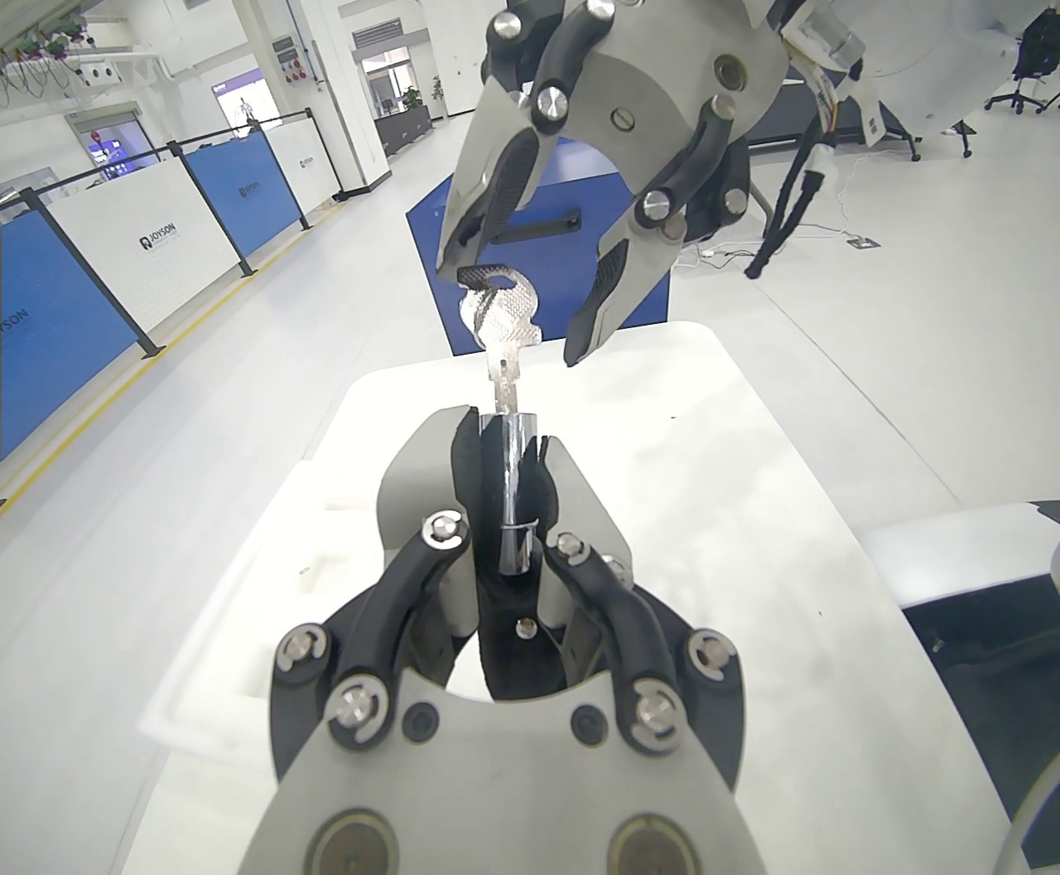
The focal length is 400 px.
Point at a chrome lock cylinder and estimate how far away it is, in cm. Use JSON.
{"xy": [513, 498], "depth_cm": 11.2}
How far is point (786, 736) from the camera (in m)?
0.24
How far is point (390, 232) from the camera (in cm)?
371.3
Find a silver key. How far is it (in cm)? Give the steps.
Location: (503, 327)
Edges: (495, 265), (508, 413)
Span in pixels = √((508 − 495)² + (413 − 265)²) = 149 px
Physical span ≈ 4.4 cm
Distance = focal length × physical span ÷ span in pixels = 400 × 4.4 ÷ 149 = 11.8 cm
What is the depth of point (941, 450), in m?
1.03
